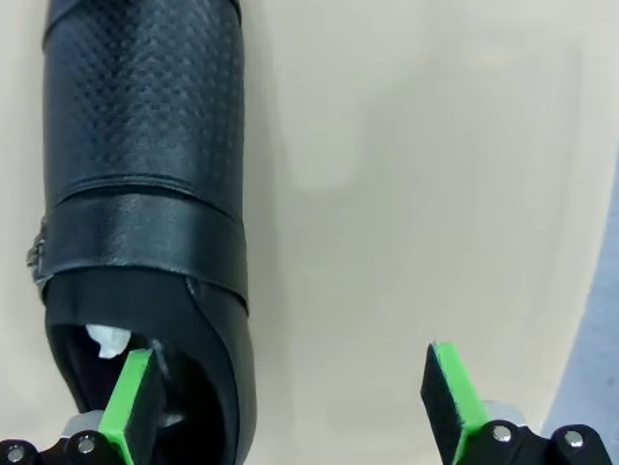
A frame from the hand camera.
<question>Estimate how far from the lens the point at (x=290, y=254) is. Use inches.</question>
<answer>about 9.1 in</answer>
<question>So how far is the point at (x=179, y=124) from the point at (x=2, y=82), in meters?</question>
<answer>about 0.126 m</answer>
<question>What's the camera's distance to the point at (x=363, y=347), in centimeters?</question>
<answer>about 25.1 cm</answer>
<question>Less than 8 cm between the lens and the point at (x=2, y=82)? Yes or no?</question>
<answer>no</answer>
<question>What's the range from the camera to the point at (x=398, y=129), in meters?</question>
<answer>about 0.211 m</answer>
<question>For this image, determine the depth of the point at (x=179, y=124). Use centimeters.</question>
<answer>about 14.2 cm</answer>
